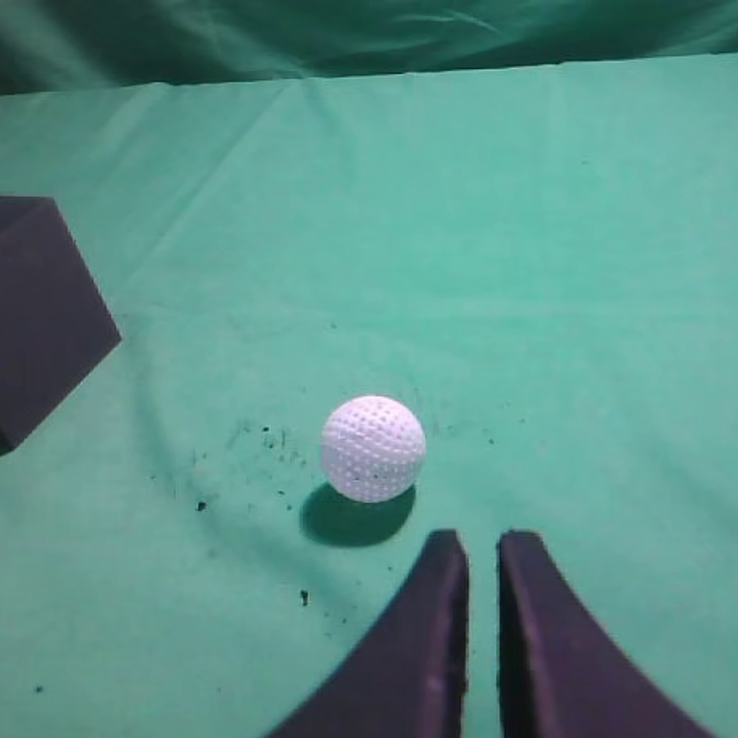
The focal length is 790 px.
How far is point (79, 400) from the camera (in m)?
0.366
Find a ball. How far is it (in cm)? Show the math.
Pixel: (373, 448)
Opposite edges: (373, 395), (373, 503)
Size in pixels = 503 - 395 = 108 px
Actual size: about 3.9 cm
Distance = focal length * actual size / size in pixels = 790 * 3.9 / 108 = 28.5 cm
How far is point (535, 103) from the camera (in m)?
0.588
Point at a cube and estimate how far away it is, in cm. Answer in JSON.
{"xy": [18, 315], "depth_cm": 34.0}
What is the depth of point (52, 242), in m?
0.354
